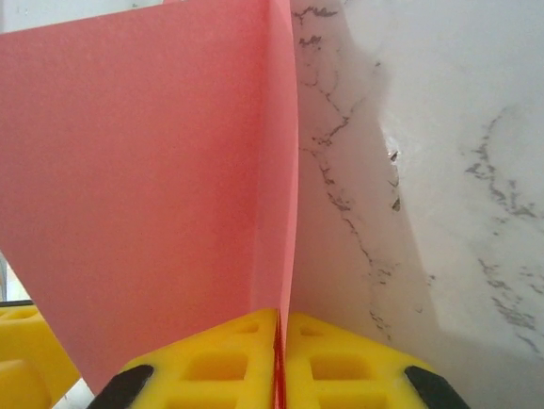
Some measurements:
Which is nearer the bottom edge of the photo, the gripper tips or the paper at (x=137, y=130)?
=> the gripper tips
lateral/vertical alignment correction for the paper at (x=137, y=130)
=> left by 3.7 centimetres and up by 4.5 centimetres
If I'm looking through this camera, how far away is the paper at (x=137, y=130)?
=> 9.4 centimetres
